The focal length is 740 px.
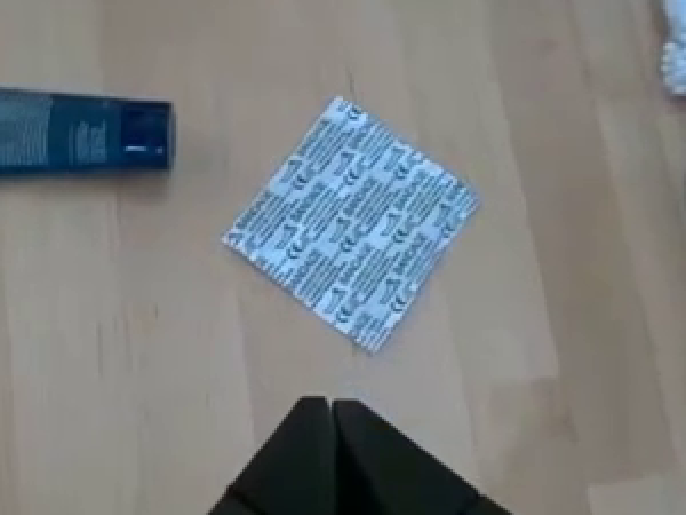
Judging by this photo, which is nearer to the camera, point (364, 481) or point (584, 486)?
point (364, 481)

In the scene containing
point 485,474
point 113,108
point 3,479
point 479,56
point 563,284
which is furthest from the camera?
point 479,56

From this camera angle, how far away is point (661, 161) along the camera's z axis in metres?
0.39

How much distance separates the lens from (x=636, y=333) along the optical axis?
0.35 metres

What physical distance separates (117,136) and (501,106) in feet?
0.61

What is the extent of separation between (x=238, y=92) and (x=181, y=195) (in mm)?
57

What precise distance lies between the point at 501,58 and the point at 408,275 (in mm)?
126

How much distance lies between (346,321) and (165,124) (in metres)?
0.11

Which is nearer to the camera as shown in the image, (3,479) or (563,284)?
(3,479)

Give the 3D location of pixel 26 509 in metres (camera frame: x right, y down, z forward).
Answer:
(-0.121, 0.096, 0.267)

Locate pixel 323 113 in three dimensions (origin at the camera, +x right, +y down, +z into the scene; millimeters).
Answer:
(-10, -65, 346)

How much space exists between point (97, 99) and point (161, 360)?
0.360 ft

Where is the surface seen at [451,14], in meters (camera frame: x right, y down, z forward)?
(0.052, -0.119, 0.381)

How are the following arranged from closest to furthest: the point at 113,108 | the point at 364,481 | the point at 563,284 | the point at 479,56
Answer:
the point at 364,481 < the point at 113,108 < the point at 563,284 < the point at 479,56

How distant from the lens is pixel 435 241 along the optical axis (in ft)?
1.11

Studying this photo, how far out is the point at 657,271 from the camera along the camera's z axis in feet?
1.21

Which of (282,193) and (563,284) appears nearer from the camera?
(282,193)

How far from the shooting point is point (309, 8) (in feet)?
1.19

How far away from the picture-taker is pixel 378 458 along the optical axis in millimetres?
83

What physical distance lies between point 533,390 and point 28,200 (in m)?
0.23

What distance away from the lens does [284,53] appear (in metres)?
0.35

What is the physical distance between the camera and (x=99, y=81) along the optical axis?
0.33 m

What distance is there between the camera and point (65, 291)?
0.967 ft
